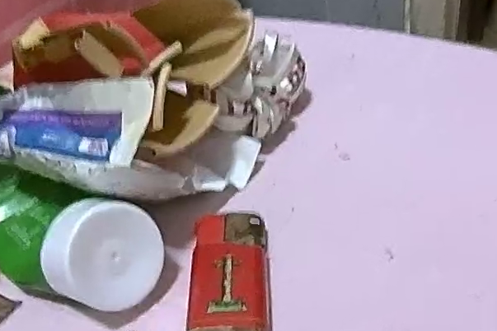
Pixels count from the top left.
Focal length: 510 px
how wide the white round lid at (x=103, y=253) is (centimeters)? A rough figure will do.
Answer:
4 centimeters
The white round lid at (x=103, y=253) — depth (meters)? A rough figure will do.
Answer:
0.14 meters
